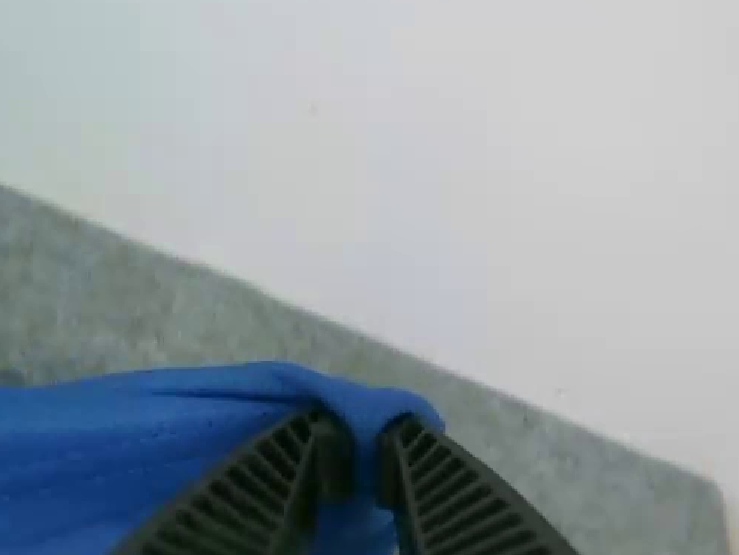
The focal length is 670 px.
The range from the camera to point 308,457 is 11.2 cm.
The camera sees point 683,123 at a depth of 27.4 cm.
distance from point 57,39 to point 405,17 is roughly 15.3 cm
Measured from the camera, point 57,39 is 30.1 cm away.
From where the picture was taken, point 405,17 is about 26.2 cm away.
